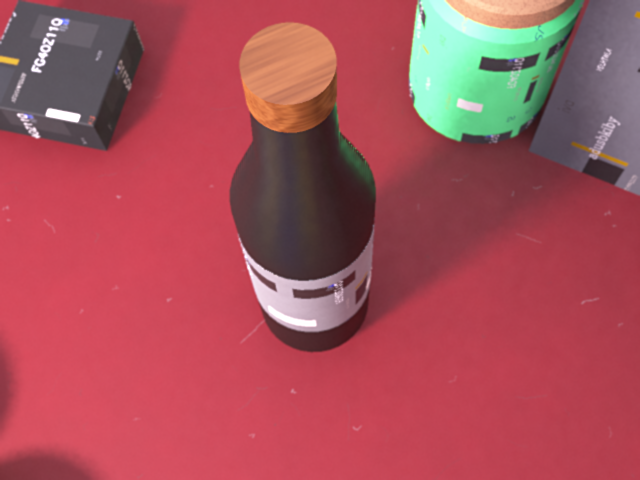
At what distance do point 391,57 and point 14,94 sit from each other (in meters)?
0.227

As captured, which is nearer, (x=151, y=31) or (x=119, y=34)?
(x=119, y=34)

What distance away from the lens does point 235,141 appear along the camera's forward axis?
519 millimetres

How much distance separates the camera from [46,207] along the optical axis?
50.6 cm

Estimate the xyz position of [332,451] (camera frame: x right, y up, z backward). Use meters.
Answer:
(0.006, -0.110, -0.448)

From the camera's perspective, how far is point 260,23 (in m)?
0.551

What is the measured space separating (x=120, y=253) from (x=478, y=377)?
0.696 feet

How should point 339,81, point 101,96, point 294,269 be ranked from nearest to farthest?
point 294,269 → point 101,96 → point 339,81

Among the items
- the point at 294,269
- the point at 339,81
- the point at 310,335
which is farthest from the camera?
the point at 339,81

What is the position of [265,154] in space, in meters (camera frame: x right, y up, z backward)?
(-0.019, 0.029, -0.297)

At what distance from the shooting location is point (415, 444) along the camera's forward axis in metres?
0.448

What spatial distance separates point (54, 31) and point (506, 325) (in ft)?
1.034

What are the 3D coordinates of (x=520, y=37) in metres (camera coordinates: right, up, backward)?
(0.096, 0.097, -0.414)

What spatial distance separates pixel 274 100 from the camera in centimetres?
26.1

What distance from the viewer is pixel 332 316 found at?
0.414m

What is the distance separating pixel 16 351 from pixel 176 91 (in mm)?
182

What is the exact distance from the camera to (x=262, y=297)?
415 millimetres

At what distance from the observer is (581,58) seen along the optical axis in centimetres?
41.7

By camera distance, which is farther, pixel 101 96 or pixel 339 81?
pixel 339 81

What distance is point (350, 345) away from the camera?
0.469m

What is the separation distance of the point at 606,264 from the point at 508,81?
0.120 meters

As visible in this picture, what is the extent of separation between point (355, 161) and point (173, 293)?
19.1cm

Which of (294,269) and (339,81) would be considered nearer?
(294,269)
